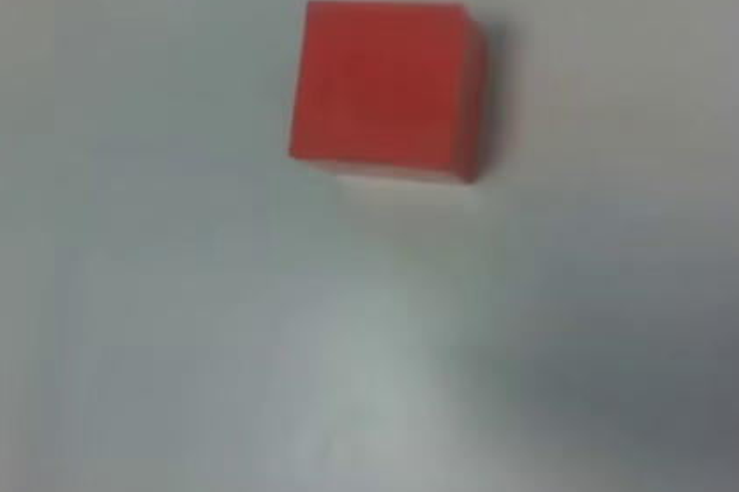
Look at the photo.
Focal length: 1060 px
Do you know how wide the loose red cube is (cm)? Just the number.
5.1
